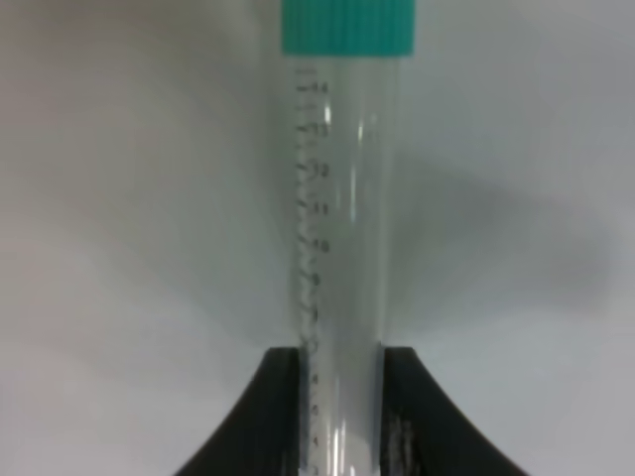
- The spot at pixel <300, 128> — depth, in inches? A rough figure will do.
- 5 inches
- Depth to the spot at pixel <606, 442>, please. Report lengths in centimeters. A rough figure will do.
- 16 centimeters
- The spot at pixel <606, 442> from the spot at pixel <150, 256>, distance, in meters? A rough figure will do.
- 0.12 meters
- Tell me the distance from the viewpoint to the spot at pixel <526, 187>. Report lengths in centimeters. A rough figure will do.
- 14 centimeters
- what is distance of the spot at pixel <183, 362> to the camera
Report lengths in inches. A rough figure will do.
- 6 inches
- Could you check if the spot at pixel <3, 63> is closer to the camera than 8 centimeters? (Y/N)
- N
